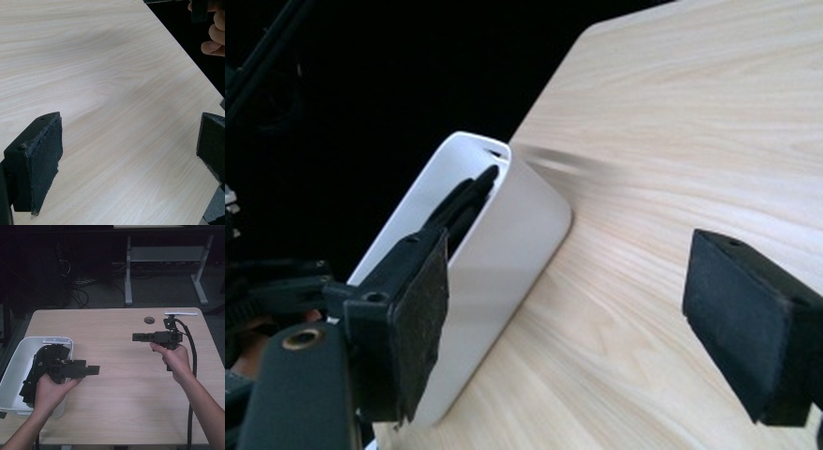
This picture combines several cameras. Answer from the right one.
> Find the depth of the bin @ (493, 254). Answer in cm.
About 34.5 centimeters
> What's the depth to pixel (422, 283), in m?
About 0.081 meters
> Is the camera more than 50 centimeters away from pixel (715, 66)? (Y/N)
N
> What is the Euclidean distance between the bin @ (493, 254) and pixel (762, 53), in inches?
About 10.9 inches
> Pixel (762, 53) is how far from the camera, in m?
About 0.329 meters
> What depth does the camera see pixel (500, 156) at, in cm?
About 46.4 centimeters
